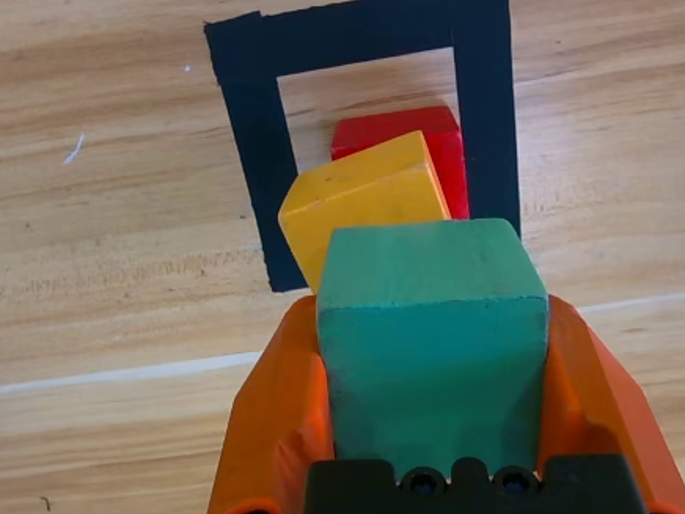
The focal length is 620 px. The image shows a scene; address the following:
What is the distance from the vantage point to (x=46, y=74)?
22.6 cm

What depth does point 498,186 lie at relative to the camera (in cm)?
23.3

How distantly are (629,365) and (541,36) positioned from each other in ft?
0.480

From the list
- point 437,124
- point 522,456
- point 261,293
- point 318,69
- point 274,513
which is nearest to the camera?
point 274,513

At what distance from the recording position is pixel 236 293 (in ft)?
0.844

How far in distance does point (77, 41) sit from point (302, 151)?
84 mm

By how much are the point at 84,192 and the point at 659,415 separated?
26.5 centimetres

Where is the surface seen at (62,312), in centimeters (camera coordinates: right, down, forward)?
(-11.6, 2.3, 26.5)

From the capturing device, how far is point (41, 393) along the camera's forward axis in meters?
0.283

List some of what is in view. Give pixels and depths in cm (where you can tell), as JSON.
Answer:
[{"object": "green cube", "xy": [431, 332], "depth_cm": 11.4}, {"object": "red cube", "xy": [395, 134]}, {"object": "yellow cube", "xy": [362, 200], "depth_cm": 15.4}, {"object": "black tape square", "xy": [247, 135], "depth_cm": 23.0}]

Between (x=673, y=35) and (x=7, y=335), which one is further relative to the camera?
(x=7, y=335)

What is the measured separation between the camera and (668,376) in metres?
0.264

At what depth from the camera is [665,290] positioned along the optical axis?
0.247m

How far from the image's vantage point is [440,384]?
118 mm

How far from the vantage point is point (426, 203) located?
0.153 meters

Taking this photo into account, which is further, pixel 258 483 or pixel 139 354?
pixel 139 354

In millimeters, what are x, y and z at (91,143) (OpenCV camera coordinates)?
(-91, -41, 235)

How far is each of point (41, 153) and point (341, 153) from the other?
118mm
